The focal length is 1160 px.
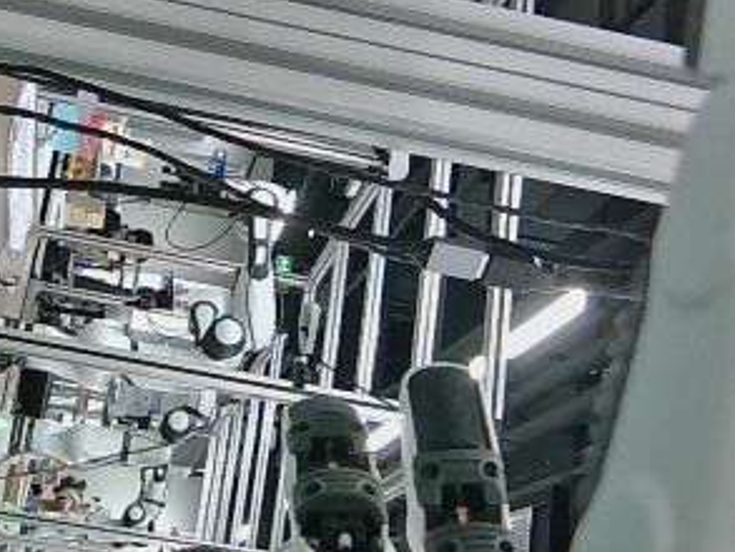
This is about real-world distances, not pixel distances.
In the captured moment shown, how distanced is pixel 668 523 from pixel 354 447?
0.456 ft

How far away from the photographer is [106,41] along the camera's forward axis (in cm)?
44.5

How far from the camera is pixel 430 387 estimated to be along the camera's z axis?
270mm

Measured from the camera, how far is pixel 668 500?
0.324ft

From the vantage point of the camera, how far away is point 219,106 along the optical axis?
0.467 m

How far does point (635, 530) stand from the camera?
0.101 m

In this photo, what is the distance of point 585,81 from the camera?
492 mm

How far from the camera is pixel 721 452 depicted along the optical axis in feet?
0.317

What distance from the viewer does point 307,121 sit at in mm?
473

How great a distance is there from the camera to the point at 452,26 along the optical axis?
48.1 cm

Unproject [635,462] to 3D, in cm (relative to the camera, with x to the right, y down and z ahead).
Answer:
(2.3, 1.6, 10.3)

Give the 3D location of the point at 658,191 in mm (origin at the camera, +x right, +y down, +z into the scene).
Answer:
(123, -36, 515)

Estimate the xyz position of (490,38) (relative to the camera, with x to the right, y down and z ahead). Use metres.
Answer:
(0.049, -0.096, 0.487)
